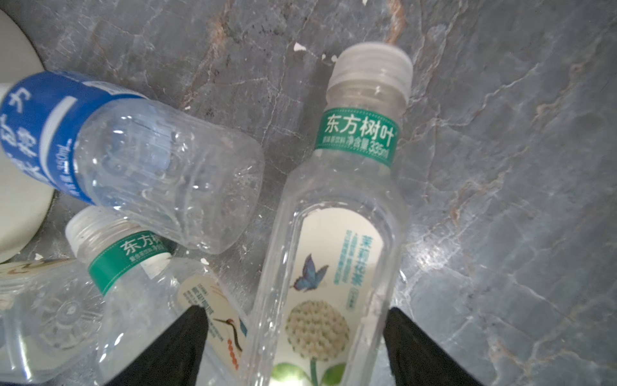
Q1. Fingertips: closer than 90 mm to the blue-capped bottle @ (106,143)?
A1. no

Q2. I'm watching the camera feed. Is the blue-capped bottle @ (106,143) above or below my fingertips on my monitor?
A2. above

